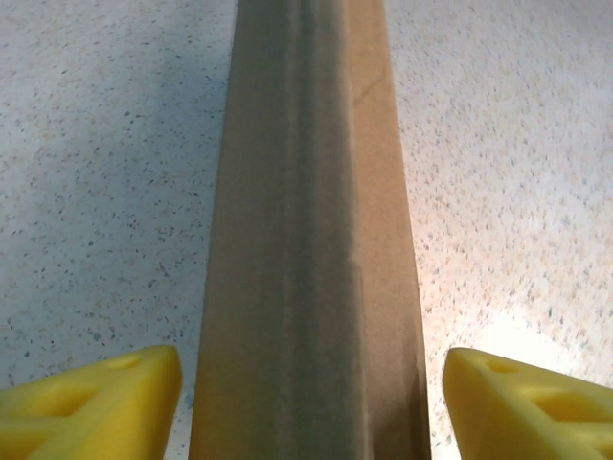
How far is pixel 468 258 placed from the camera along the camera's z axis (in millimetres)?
272

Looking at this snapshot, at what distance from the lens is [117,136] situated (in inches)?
11.20

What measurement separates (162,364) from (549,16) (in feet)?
1.624

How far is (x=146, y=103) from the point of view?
0.983 ft

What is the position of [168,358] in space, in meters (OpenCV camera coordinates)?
(-0.032, 0.030, 0.087)

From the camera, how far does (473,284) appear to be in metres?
0.264

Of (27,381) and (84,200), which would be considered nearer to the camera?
(27,381)

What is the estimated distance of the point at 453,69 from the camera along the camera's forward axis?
34.7 centimetres

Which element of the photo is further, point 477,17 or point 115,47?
point 477,17

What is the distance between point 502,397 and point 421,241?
21.4 cm

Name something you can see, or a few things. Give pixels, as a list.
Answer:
- box [306, 241]

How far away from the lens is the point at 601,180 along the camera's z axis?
31.1 centimetres

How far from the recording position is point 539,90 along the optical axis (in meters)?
0.347

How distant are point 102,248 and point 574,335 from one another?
328 mm

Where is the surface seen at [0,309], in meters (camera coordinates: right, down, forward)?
(-0.189, 0.049, 0.228)

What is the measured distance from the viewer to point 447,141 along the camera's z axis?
31.3cm

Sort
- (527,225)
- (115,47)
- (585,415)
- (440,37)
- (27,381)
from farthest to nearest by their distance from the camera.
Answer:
(440,37) > (115,47) > (527,225) > (27,381) > (585,415)

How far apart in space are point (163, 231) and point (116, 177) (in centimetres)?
5.7
